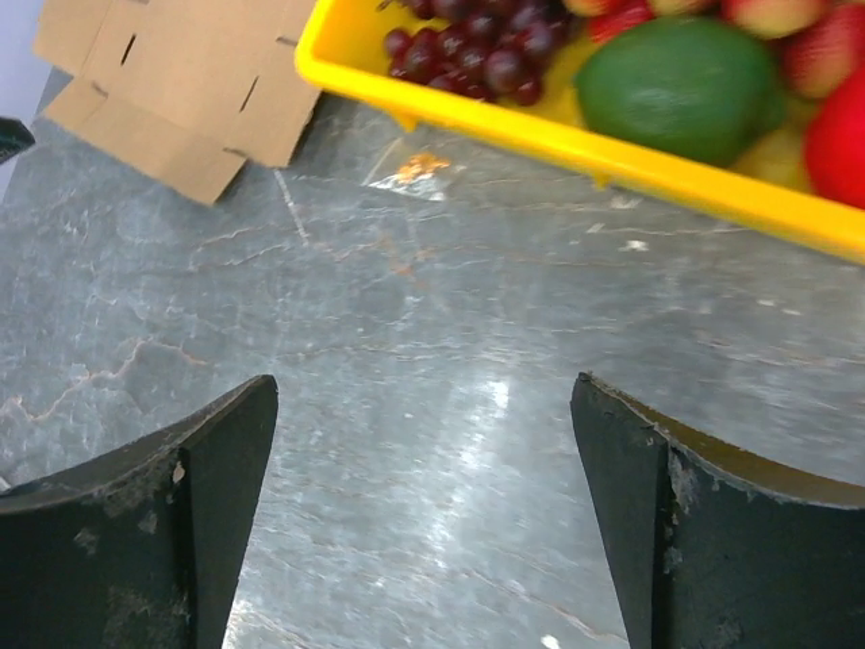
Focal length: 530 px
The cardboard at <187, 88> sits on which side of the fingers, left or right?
Left.

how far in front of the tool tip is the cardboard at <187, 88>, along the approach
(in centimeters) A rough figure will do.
It's 35 cm.

